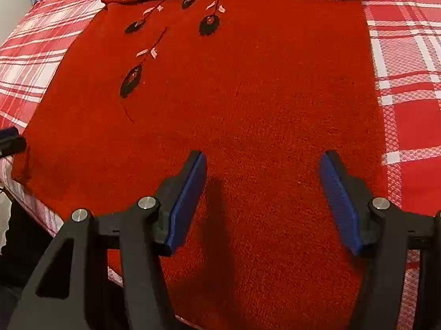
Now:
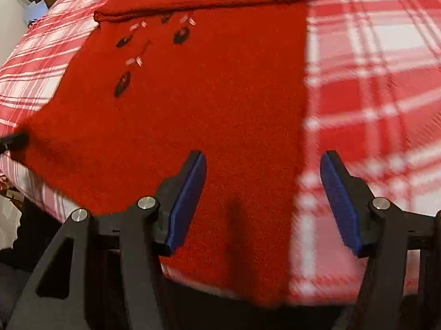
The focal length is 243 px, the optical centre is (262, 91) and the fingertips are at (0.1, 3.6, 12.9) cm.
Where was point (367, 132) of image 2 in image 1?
out of view
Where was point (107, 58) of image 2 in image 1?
[115, 44]
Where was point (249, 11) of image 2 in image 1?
[287, 2]
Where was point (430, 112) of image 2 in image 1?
out of view
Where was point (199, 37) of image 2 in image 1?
[228, 27]
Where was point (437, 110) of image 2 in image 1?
out of view
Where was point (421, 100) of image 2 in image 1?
out of view
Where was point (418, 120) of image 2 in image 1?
out of view
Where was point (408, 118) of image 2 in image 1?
out of view
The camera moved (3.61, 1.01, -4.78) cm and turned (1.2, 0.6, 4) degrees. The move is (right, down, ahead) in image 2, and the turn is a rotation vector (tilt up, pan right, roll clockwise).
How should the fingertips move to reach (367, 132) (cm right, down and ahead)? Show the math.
In image 1: out of view, so can't triangulate
Depth ≈ 14.5 cm
Right of the camera ≈ 6.8 cm
Down from the camera ≈ 2.6 cm
From the fingertips = (right, down, depth) − fingertips = (6.8, 2.6, 14.5) − (0.1, 3.6, 12.9) = (6.7, -1.0, 1.6) cm
Between the fingers? no
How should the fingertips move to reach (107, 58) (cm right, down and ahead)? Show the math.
In image 1: (115, 44)
Lens distortion: too large to triangulate
Depth ≈ 27.7 cm
Right of the camera ≈ -20.8 cm
Down from the camera ≈ -4.5 cm
From the fingertips = (right, down, depth) − fingertips = (-20.8, -4.5, 27.7) − (0.1, 3.6, 12.9) = (-20.9, -8.1, 14.8) cm
Between the fingers? no
